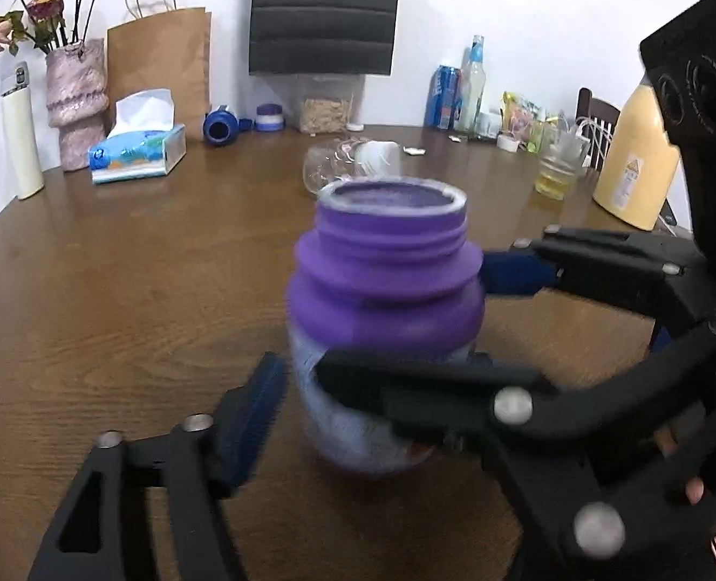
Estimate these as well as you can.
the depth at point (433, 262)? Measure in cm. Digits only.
7.7
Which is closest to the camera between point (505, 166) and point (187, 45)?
point (187, 45)
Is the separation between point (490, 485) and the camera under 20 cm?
Yes
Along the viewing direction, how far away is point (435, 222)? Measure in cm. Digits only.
7.3
